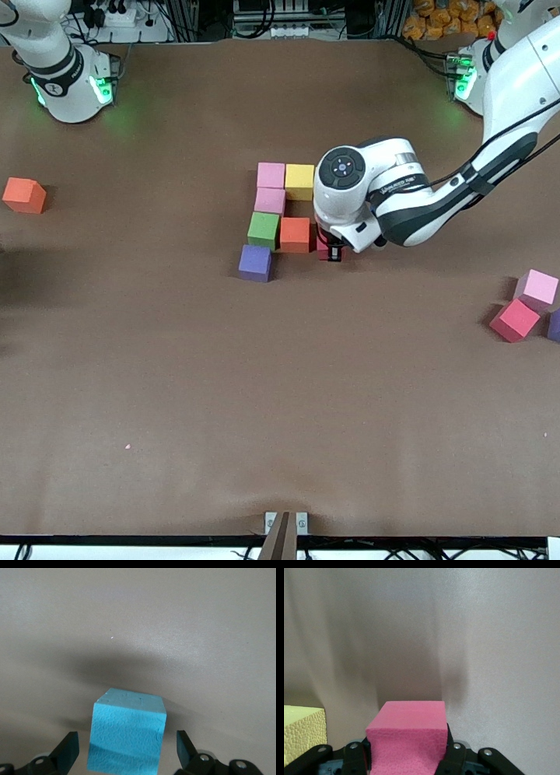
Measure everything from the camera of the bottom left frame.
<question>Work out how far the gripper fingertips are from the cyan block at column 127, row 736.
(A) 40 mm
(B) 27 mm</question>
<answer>A</answer>
